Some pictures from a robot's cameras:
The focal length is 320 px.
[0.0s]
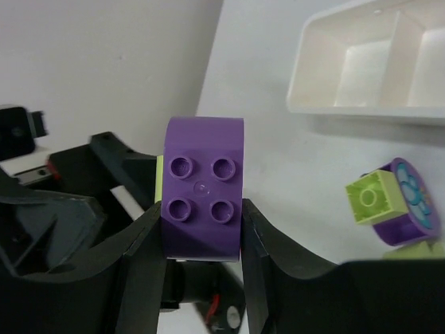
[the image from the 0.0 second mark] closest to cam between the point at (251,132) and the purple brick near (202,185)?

purple brick near (202,185)

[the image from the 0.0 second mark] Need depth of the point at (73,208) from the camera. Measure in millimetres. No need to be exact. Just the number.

157

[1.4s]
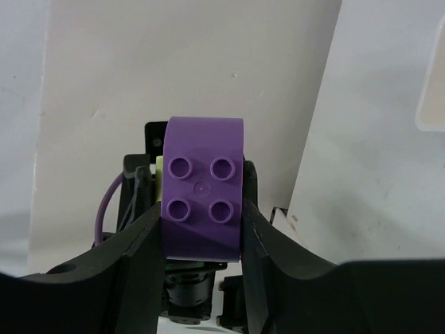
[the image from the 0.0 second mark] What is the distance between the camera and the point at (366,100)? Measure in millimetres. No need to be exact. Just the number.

307

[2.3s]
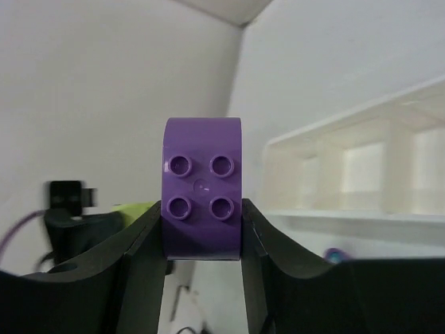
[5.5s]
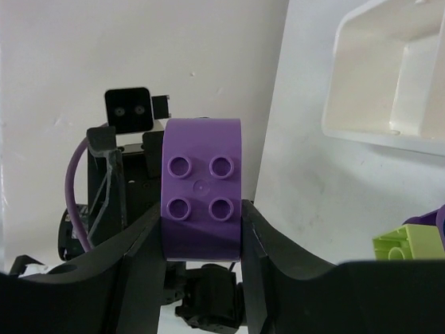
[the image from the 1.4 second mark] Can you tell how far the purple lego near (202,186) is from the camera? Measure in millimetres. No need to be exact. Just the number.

122

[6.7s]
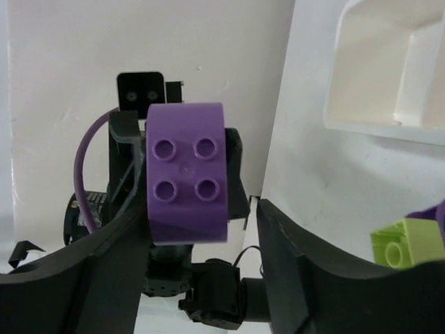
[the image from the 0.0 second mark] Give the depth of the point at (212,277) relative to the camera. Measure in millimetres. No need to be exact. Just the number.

488

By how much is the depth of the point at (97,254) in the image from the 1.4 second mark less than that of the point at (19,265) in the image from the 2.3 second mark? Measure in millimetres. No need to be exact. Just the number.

596

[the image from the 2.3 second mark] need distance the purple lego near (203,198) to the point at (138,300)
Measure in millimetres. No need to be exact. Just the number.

46

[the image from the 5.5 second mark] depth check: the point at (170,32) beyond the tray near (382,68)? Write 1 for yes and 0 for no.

1

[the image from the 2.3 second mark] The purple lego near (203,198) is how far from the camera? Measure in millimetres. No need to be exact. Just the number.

122

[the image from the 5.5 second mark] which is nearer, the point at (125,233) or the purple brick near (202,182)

point at (125,233)

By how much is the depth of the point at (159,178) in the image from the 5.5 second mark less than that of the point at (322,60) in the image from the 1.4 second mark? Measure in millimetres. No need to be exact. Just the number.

433

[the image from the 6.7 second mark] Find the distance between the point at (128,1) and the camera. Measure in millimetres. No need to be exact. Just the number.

613

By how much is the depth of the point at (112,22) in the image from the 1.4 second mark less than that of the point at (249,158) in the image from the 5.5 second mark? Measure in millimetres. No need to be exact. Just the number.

129

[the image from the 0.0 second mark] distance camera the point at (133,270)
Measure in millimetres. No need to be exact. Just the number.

80

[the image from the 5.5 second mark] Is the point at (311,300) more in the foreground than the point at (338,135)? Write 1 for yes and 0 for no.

1

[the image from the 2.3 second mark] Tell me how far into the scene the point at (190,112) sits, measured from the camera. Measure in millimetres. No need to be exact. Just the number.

838

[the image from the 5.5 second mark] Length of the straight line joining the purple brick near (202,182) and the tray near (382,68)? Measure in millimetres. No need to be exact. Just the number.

215

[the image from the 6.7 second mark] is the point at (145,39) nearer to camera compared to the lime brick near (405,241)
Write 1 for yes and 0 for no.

0

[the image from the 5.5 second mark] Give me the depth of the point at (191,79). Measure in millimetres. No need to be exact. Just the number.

673

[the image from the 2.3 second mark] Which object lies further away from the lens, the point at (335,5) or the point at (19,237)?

point at (19,237)

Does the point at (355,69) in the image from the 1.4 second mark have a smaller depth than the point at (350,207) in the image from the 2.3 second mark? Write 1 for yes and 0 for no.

0

